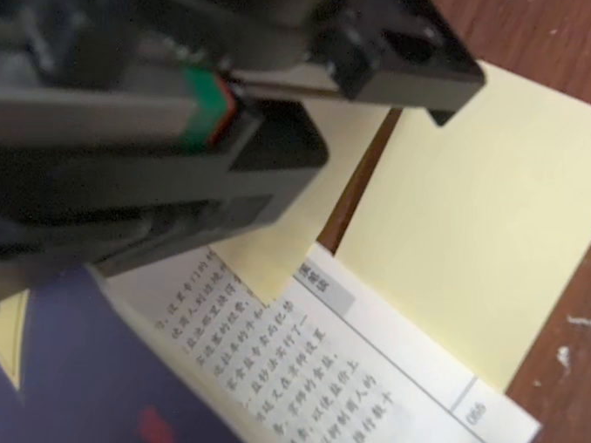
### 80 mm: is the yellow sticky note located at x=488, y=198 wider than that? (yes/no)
no

